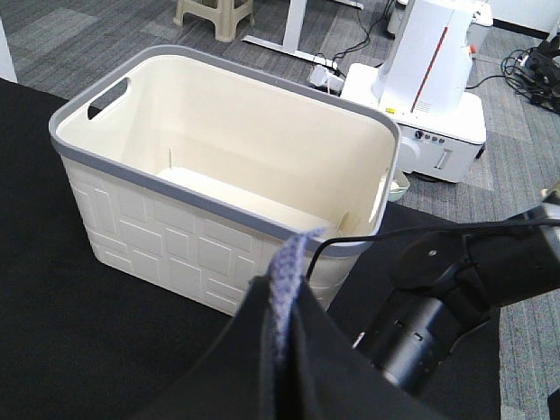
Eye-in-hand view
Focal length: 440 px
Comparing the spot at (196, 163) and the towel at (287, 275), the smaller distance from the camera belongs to the towel at (287, 275).
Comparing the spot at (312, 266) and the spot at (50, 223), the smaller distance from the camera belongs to the spot at (312, 266).
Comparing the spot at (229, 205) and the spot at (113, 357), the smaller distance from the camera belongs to the spot at (229, 205).
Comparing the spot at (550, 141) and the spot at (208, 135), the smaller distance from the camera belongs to the spot at (208, 135).
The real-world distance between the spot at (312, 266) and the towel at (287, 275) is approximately 325 mm.
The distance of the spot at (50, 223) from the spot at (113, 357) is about 224 mm.
